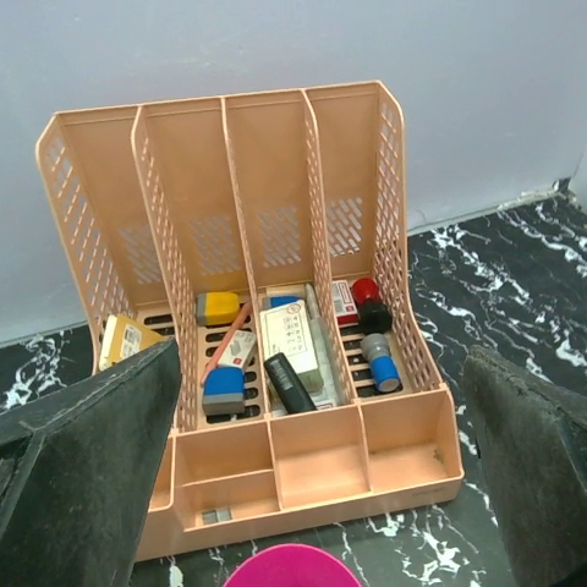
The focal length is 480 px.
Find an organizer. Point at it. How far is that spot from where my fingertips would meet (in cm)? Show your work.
Where the fingertips would meet: at (319, 357), depth ≈ 14.9 cm
Organizer: at (258, 195), depth ≈ 55.1 cm
Forward = object depth − fingertip depth = 55.1 − 14.9 = 40.2 cm
Right of the fingertips ≈ -7.5 cm
Down from the fingertips ≈ -13.6 cm
Straight-line distance = √(forward² + right² + down²) = √(40.2² + (-7.5)² + (-13.6)²) = 43.1 cm
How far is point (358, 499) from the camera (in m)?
0.407
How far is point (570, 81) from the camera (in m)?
0.723
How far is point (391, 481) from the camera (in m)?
0.454
